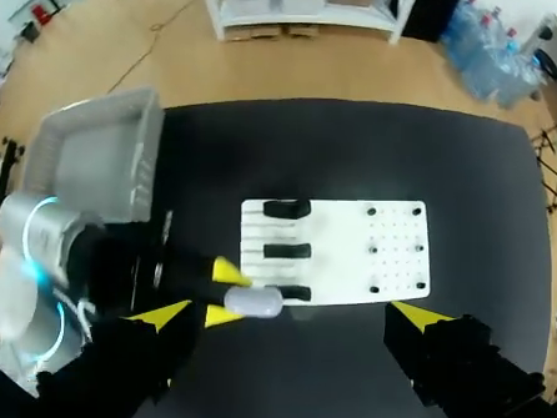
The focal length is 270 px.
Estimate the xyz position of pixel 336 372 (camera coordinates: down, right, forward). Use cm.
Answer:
(25.4, 8.5, 34.6)

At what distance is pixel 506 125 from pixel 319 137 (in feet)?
1.561

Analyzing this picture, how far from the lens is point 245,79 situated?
4.478ft

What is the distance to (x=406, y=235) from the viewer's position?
38.0cm

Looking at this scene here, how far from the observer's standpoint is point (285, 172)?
1.376ft

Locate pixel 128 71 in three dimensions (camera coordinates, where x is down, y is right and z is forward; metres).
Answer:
(-0.958, -1.076, 1.453)

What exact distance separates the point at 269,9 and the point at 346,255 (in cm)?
152.7

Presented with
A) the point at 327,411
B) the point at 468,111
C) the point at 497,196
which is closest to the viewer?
the point at 327,411

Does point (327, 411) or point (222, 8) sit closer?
point (327, 411)

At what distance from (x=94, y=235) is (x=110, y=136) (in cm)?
38.4

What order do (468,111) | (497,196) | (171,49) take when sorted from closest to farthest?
(497,196) → (468,111) → (171,49)

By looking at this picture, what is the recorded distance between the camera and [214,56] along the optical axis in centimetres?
141.9

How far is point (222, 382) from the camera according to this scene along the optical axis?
13.71 inches

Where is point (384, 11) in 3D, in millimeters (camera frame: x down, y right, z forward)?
(-1313, 658, 1276)

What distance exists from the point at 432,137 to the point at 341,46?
1315 millimetres

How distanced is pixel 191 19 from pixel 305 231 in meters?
1.988

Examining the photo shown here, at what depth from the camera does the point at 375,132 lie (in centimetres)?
43.0

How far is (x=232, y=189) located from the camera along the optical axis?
1.368ft

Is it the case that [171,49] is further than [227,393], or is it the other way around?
[171,49]

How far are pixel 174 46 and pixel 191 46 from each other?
14.6cm

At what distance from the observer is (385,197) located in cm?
40.3

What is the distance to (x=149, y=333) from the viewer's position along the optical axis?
7.7 centimetres

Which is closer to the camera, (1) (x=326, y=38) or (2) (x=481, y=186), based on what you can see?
(2) (x=481, y=186)
